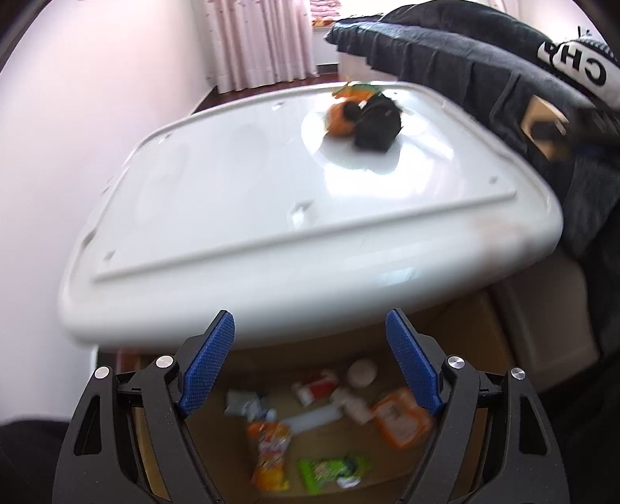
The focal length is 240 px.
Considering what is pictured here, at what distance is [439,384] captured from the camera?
60 millimetres

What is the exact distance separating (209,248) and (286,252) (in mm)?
69

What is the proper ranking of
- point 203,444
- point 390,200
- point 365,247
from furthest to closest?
1. point 203,444
2. point 390,200
3. point 365,247

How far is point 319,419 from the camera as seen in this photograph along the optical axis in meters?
0.376

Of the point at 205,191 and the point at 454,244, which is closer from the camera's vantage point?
the point at 454,244

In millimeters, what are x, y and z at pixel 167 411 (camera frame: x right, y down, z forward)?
(-41, 45, 49)

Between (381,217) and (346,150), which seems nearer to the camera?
(381,217)

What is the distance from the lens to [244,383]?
1.401 feet

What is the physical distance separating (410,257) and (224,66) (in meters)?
2.048

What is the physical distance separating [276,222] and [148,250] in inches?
5.28

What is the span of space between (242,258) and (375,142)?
19.3cm

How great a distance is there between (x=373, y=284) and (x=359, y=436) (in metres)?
0.388

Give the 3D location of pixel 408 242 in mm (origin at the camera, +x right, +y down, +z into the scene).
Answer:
(77, -7, 177)

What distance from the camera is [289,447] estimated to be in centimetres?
35.1

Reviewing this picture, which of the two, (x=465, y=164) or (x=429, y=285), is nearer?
(x=429, y=285)

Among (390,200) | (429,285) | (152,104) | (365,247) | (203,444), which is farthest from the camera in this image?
(152,104)

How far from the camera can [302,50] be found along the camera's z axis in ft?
4.617

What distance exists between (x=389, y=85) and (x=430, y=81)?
0.109 metres

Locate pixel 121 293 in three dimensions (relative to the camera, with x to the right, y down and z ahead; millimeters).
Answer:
(-179, 39, 175)

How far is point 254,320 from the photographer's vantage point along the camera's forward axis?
0.497 feet

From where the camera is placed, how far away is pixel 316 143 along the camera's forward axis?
279 mm

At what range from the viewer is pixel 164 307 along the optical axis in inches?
6.15

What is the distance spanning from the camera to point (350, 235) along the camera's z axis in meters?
0.188
